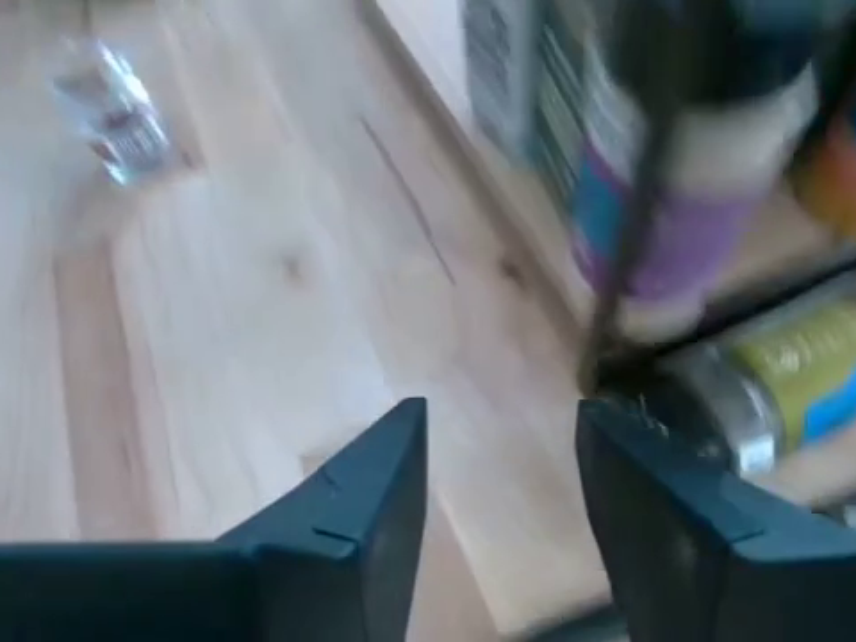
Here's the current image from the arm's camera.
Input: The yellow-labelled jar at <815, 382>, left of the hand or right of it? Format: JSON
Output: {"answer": "right"}
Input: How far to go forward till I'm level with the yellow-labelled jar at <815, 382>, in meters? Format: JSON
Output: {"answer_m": 0.069}
